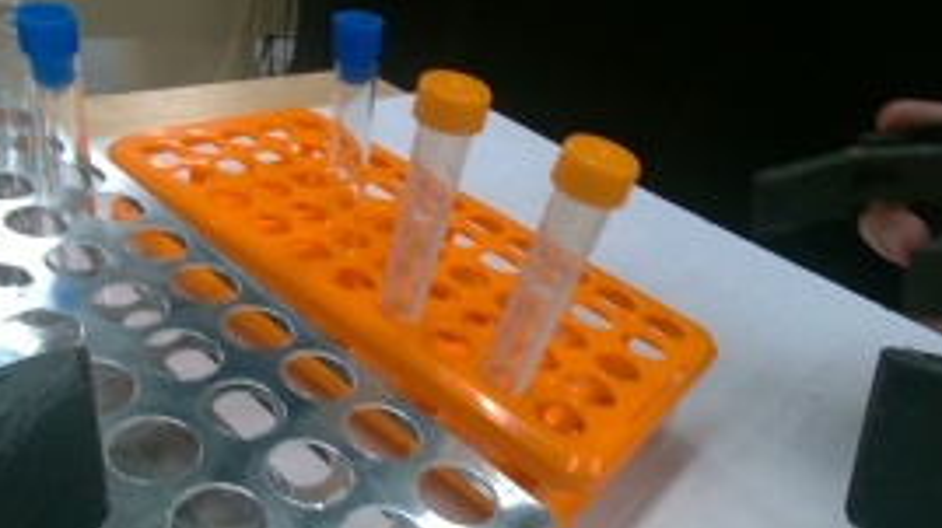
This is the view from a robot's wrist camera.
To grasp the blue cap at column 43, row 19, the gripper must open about 1.5cm.
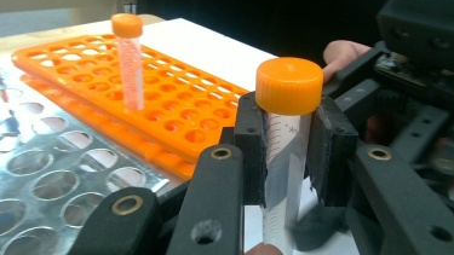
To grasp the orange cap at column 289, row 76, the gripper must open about 2.0cm.
